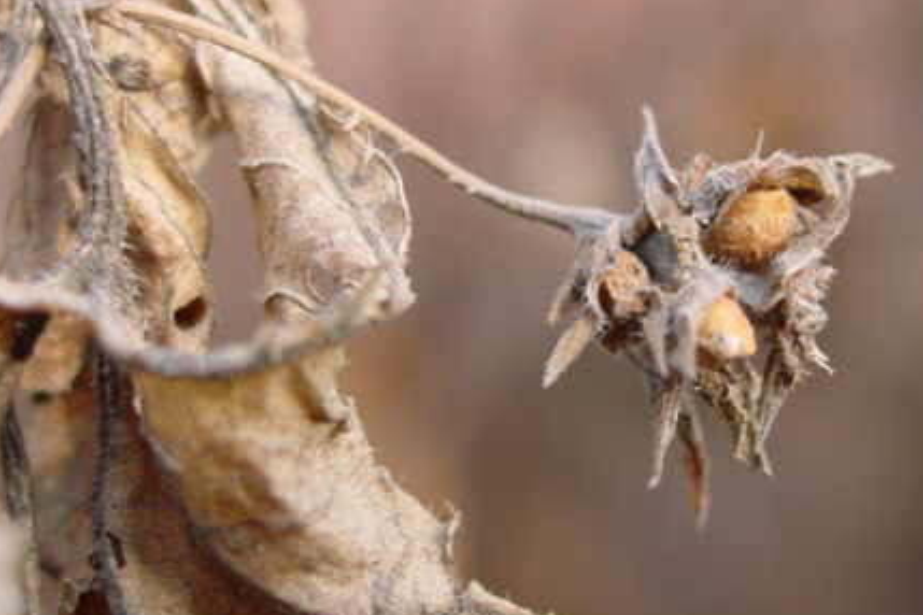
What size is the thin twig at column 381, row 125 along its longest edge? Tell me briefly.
Best guess, 0.8 inches.
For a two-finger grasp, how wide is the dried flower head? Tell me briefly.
About 0.5 inches, judging by the image.
